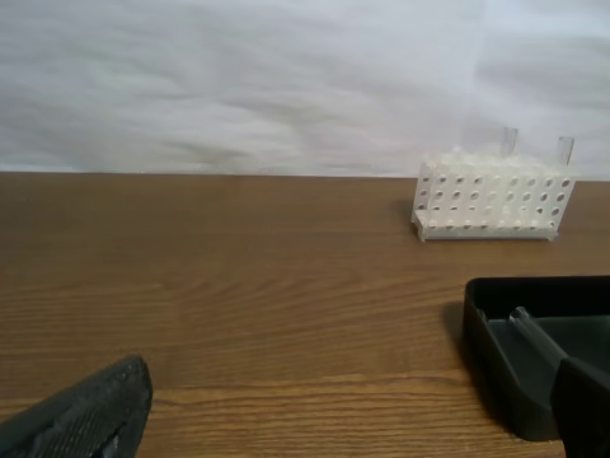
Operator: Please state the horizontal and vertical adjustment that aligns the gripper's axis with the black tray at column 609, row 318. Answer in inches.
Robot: The gripper should go 9.5 inches right and 6.8 inches down.
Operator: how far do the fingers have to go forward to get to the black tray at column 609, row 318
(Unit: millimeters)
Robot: About 248 millimeters along the axis.
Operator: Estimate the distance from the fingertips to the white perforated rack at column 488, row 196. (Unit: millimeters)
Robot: Distance is 421 millimeters.
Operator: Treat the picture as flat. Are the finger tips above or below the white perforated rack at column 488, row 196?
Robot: The finger tips appear below the white perforated rack at column 488, row 196 in the picture.
